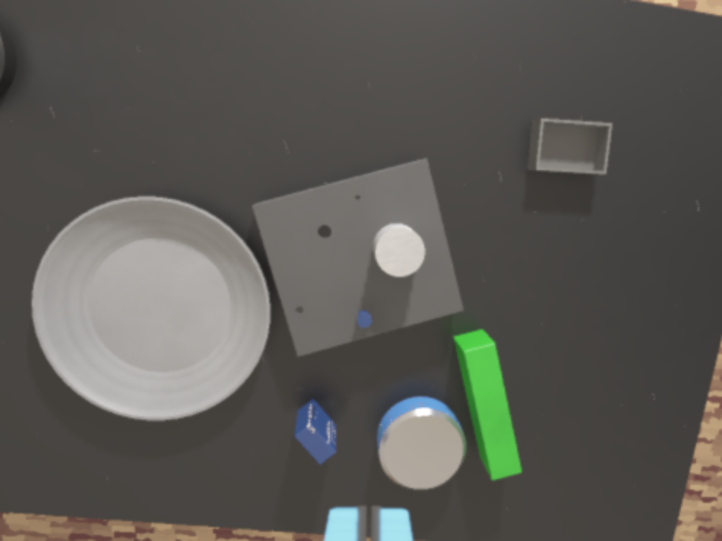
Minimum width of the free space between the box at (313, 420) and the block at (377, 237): 5.7 cm
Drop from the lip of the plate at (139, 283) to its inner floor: 1.9 cm
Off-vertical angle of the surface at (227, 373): 62 degrees
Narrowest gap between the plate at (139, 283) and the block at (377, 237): 1.0 cm
